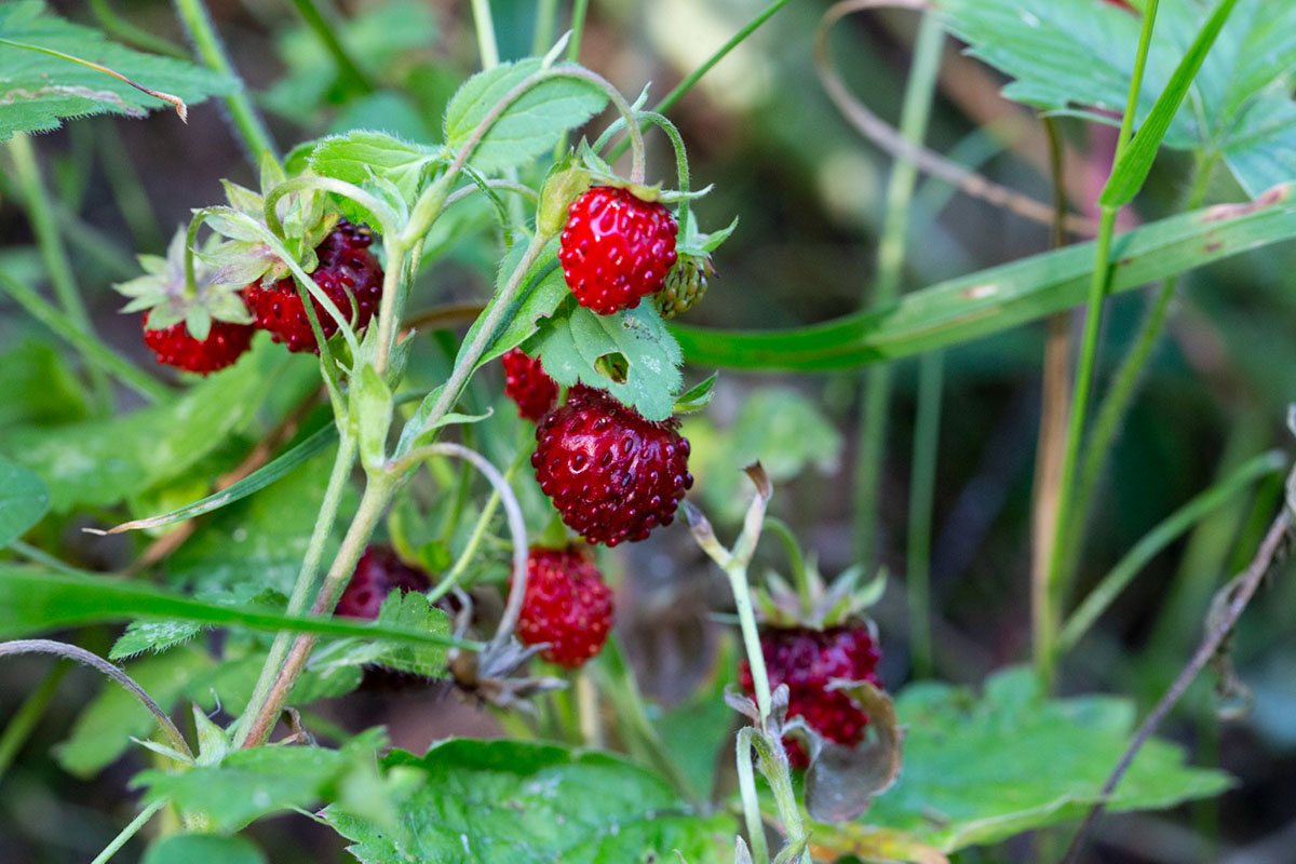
How broad is the bright red strawberry located at (609,467) in cm?
1.2 centimeters
Which object lies further away from the lens, the bright red strawberry located at (609,467) or the serrated leaf located at (1020,761)?
1. the bright red strawberry 2. the serrated leaf
2
